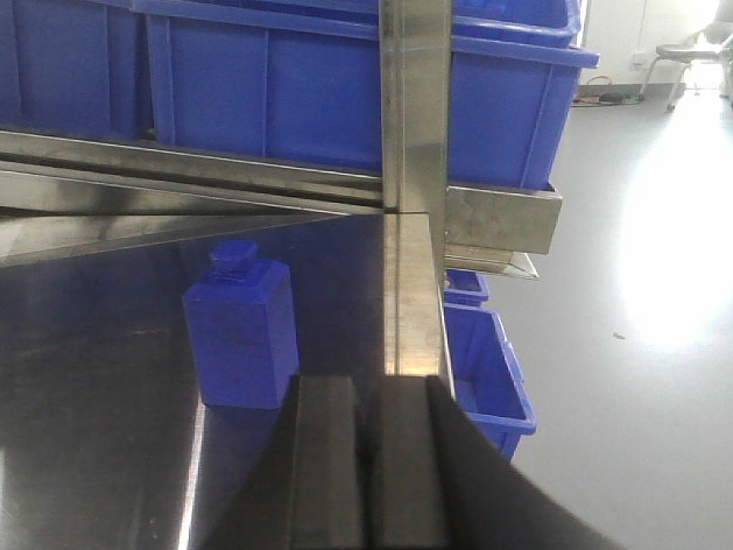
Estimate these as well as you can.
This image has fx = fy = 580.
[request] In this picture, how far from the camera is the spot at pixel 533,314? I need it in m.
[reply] 1.774 meters
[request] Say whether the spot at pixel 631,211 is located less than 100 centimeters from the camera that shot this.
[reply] no
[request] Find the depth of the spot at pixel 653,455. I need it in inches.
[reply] 49.5 inches
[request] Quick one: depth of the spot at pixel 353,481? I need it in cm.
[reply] 8.6 centimeters
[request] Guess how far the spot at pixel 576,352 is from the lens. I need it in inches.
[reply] 62.7 inches
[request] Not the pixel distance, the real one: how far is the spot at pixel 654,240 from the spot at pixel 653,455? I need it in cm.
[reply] 117.4 centimeters
